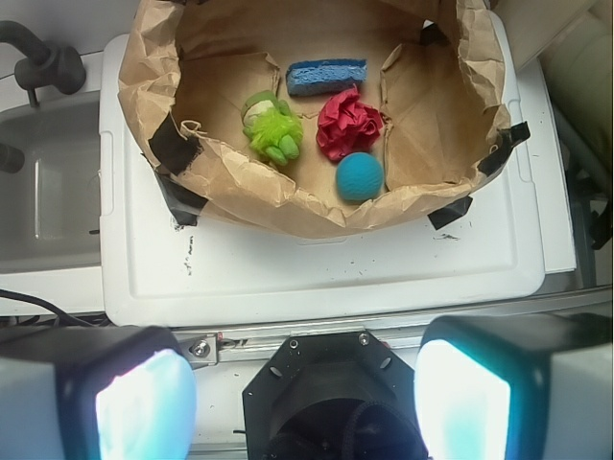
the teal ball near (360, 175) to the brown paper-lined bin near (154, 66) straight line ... 17.1 cm
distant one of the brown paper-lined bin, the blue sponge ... the blue sponge
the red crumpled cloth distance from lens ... 25.5 cm
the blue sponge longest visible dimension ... 7.0 cm
